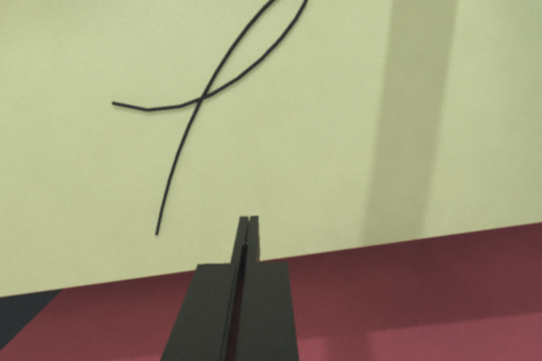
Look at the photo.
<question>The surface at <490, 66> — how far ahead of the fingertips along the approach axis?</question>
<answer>About 19.6 centimetres.</answer>
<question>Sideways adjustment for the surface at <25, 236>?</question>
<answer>Left by 29.2 centimetres.</answer>
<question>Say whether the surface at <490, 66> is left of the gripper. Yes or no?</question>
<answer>No.</answer>
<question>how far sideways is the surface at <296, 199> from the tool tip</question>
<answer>Right by 4.3 centimetres.</answer>
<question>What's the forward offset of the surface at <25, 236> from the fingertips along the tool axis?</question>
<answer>About 21.5 centimetres.</answer>
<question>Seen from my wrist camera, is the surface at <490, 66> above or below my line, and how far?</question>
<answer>Up by 8.7 centimetres.</answer>
